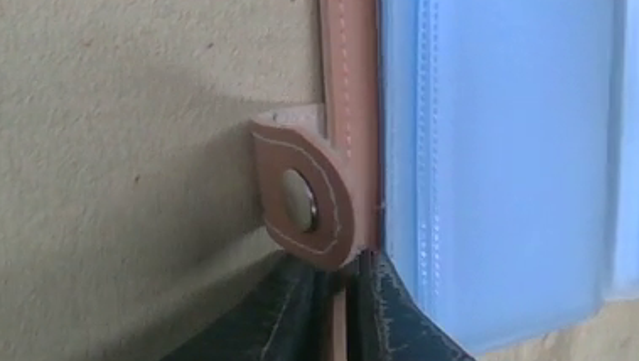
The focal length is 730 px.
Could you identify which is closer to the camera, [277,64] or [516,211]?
[277,64]

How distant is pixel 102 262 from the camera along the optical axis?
0.133 metres

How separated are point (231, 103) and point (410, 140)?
0.127 feet

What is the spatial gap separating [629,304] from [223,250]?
134 mm

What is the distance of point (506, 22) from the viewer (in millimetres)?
155

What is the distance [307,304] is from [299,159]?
28 millimetres

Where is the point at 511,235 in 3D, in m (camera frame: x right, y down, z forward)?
(0.045, 0.013, 0.169)

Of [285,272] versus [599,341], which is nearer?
[285,272]

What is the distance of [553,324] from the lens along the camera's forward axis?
184 mm

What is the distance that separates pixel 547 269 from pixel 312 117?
0.072 m

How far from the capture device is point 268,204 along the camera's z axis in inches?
5.69

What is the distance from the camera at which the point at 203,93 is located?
13.7 centimetres

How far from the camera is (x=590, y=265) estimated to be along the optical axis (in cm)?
18.5

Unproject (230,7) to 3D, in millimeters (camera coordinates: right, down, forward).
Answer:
(-17, -33, 137)

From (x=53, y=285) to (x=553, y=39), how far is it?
0.116 m

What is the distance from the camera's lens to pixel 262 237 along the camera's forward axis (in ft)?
0.487

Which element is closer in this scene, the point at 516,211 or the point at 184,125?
the point at 184,125

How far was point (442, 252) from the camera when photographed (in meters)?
0.160

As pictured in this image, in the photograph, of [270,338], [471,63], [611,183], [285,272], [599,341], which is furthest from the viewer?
[599,341]

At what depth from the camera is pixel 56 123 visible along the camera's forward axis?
125mm

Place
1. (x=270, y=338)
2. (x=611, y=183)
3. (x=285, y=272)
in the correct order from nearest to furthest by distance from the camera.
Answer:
(x=270, y=338)
(x=285, y=272)
(x=611, y=183)

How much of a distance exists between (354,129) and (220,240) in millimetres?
36

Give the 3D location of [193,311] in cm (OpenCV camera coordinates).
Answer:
(-2.4, 2.5, 14.4)
